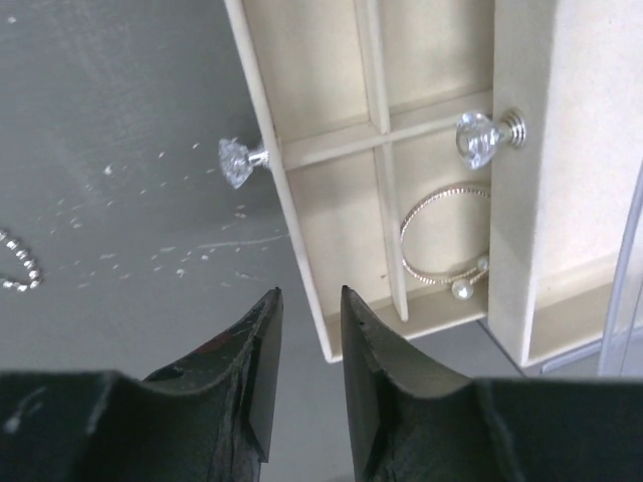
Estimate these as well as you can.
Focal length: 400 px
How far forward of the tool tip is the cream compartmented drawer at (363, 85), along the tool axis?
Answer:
Looks like 7.4 centimeters.
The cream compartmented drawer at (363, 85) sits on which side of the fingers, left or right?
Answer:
The answer is right.
